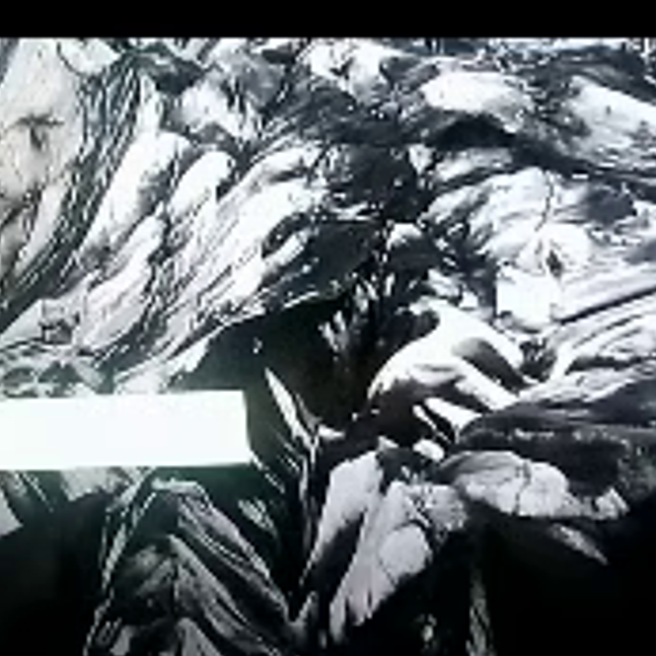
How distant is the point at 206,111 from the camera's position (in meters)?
0.32

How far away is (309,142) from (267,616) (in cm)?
18.5

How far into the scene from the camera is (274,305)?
1.078 feet

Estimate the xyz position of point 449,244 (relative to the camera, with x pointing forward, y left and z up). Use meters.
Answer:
(0.318, -0.043, 0.029)

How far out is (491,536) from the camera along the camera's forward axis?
0.15 meters

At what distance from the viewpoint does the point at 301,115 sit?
32.0 cm

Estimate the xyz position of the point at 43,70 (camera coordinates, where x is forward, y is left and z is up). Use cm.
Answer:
(33.0, 10.7, 9.7)

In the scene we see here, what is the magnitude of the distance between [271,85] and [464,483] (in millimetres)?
162

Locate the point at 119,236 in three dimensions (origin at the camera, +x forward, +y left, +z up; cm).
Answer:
(33.3, 8.0, 3.5)

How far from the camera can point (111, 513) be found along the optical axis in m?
0.34

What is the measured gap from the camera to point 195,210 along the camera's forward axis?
12.93 inches

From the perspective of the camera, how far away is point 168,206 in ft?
1.08

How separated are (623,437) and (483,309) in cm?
6.8

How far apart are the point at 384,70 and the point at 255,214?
0.220ft

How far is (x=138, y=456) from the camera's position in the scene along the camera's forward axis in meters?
0.34

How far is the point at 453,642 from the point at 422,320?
0.13 metres

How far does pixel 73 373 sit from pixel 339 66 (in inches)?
6.05

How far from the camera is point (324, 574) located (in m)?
0.34
